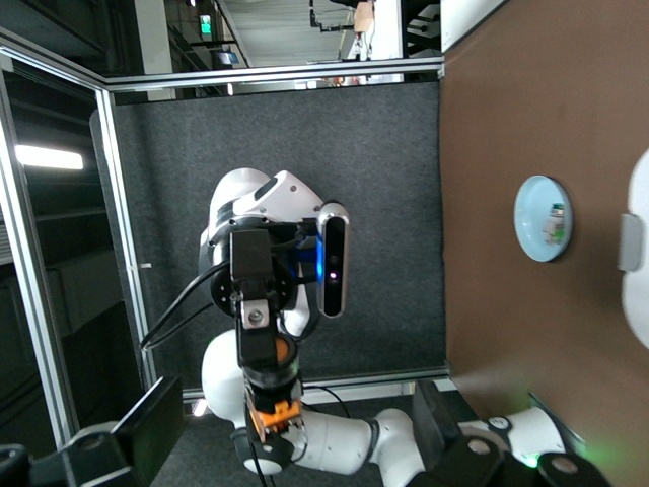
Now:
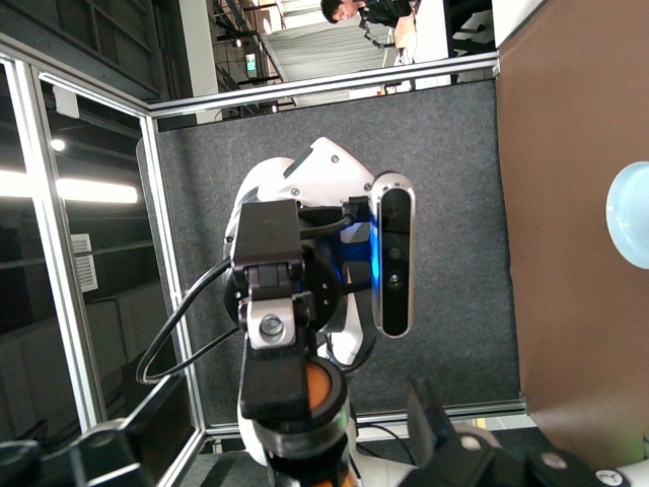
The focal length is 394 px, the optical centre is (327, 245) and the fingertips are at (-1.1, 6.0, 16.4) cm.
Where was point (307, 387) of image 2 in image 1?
[276, 349]
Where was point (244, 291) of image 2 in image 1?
[233, 290]
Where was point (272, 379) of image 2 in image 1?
[256, 345]
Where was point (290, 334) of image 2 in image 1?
[266, 320]
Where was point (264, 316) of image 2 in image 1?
[251, 310]
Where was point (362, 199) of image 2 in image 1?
[312, 220]
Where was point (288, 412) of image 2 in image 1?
[266, 363]
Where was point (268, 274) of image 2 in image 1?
[253, 285]
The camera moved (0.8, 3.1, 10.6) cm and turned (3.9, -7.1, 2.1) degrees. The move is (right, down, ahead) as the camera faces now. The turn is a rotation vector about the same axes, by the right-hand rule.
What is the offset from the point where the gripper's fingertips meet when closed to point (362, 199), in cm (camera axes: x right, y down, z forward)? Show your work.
Same point in image 1: (312, 220)
Lens distortion: small
Without the rotation = (312, 220) rotated by (-3.9, 7.1, -2.1) degrees = (360, 247)
Shift in y = 247 - 199 = 48 px
Pixels from centre = 247 - 245 = 2 px
Depth = (focal length * move down - pixels from centre * move ahead) / shift = (394 * 3.1 - 2 * 10.6) / 48 = (1221.4 - 21.2) / 48 = 1200.2 / 48 = 25.0 cm
Right of the camera = (x - centre x) * depth / focal length = (362 - 327) * 25.0 / 394 = 2.2 cm
Down from the camera = (y - centre y) * depth / focal length = (199 - 245) * 25.0 / 394 = -2.9 cm
Offset = (right, down, depth) - fingertips = (2.2, -2.9, 25.0) - (-1.1, 6.0, 16.4) = (3.3, -8.9, 8.6) cm
Between the fingers? no
